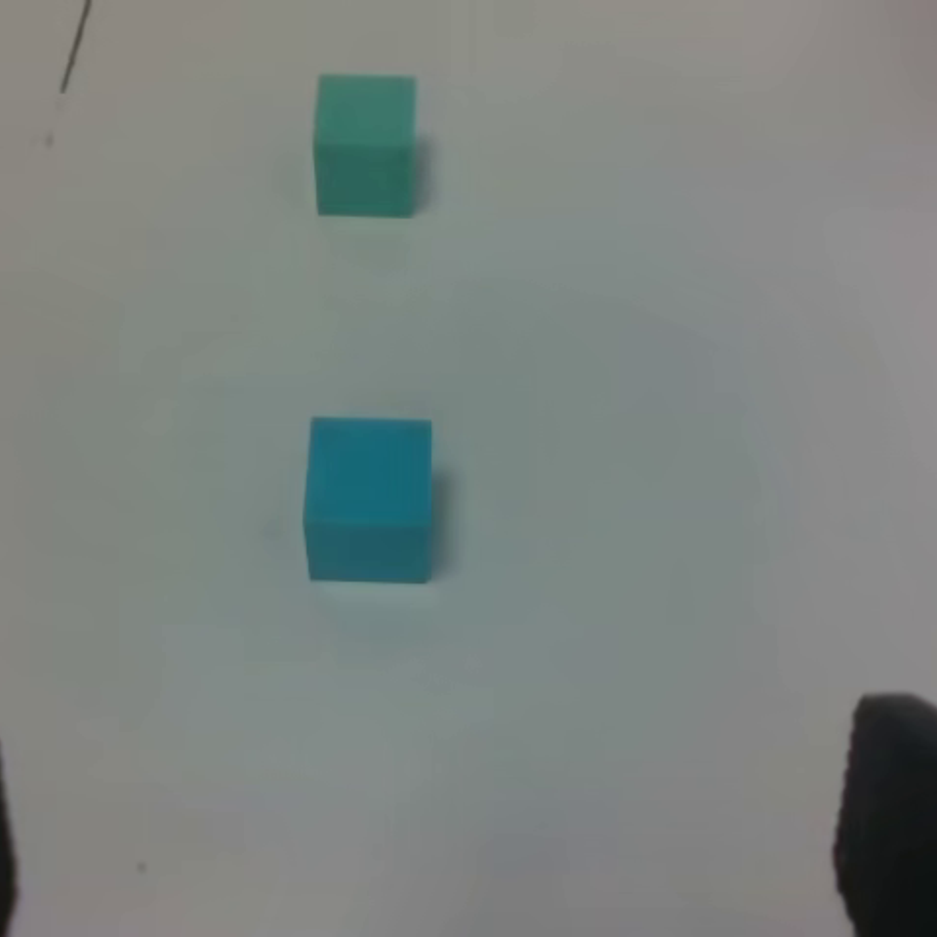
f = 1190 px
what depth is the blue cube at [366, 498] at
The depth is 37.5 centimetres.
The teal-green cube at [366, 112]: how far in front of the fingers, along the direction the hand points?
Estimated 40.3 centimetres.
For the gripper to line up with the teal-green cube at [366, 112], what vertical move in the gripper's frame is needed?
Nudge it 2.1 centimetres up.
